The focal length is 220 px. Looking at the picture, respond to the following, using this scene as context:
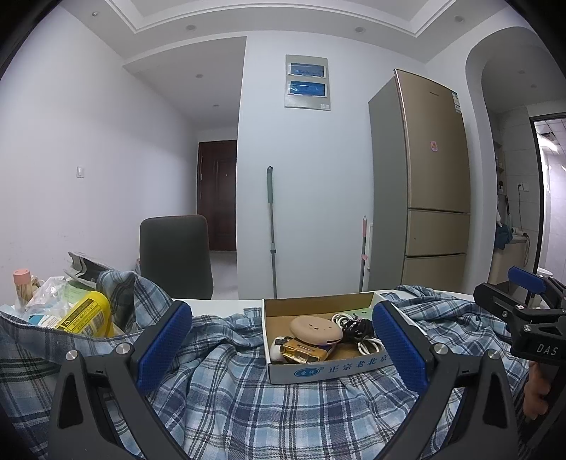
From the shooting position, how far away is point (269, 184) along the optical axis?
1.392m

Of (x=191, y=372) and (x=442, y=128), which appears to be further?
(x=442, y=128)

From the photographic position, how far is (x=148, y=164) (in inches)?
85.48

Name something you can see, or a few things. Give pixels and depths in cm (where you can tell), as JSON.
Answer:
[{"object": "pink-capped jar", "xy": [22, 283]}, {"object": "blue plaid shirt", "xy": [248, 400], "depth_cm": 20.4}, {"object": "gold fridge", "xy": [425, 184], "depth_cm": 93.4}, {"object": "dark chair", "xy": [175, 255], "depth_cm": 95.7}, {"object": "shallow cardboard box", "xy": [329, 368], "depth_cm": 23.4}, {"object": "yellow bottle", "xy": [87, 315]}]

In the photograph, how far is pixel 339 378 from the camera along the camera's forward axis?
24.2cm

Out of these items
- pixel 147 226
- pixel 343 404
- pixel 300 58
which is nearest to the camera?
pixel 343 404

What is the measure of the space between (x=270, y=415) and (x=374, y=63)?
214.1cm

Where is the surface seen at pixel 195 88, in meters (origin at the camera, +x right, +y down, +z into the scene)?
(-1.106, -1.919, 2.122)

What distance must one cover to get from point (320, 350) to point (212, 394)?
0.148 metres

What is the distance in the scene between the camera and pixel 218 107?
9.277ft

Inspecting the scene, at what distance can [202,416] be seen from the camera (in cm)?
16.7

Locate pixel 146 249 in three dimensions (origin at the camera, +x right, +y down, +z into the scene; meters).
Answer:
(-0.639, 0.049, 0.880)

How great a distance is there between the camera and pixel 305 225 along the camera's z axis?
1456 mm

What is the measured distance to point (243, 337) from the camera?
329 mm

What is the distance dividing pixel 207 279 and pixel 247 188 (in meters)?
0.647

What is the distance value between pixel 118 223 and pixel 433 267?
8.443ft

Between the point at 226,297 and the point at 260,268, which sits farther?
the point at 226,297

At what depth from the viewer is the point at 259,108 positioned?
1320mm
